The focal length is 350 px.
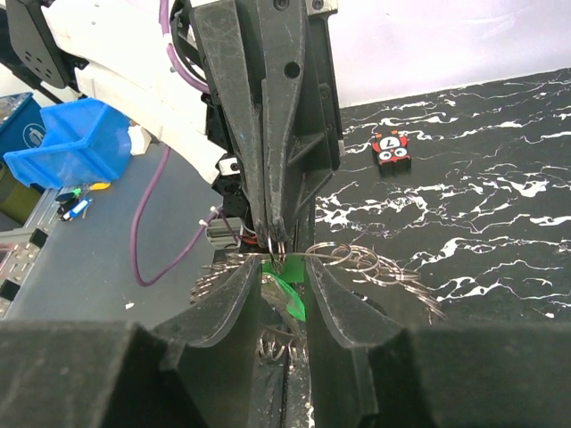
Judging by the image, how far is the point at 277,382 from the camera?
0.407 metres

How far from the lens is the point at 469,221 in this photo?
0.453m

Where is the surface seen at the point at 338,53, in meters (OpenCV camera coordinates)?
(0.095, -0.295, 0.628)

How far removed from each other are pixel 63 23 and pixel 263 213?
31.5 centimetres

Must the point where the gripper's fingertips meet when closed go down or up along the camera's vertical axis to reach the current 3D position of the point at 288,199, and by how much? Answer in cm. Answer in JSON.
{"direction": "up", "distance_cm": 2.8}

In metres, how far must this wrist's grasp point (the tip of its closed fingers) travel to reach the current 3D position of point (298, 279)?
0.013

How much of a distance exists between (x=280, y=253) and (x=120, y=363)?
0.385ft

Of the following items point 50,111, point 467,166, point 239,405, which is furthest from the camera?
point 50,111

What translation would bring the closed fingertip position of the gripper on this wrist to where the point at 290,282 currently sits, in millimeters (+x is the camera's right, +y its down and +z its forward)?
(4, 10, 11)

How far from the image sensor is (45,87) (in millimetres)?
1539

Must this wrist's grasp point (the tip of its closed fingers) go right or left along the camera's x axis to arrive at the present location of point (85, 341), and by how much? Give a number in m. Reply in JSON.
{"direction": "left", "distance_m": 0.017}

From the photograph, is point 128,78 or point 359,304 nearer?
point 359,304

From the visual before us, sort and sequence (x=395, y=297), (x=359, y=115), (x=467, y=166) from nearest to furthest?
(x=395, y=297)
(x=467, y=166)
(x=359, y=115)

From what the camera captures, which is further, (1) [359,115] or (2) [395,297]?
(1) [359,115]

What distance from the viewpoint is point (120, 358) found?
0.103ft

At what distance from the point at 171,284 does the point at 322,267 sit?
17.72 inches

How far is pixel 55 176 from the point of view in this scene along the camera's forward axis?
0.724 metres

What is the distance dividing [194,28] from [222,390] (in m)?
0.176

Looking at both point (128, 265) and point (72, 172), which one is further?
point (72, 172)

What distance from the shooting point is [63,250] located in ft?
2.119

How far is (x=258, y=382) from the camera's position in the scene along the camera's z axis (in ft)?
1.352

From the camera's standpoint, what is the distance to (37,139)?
6.336 ft

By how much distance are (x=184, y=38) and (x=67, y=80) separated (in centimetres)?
20.1

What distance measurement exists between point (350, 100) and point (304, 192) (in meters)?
0.578

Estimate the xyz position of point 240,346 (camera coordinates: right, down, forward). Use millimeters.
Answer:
(-11, 30, 82)

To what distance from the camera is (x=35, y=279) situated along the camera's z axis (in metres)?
0.621

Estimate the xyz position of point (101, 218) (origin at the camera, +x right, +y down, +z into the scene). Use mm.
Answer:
(-353, 3, 665)
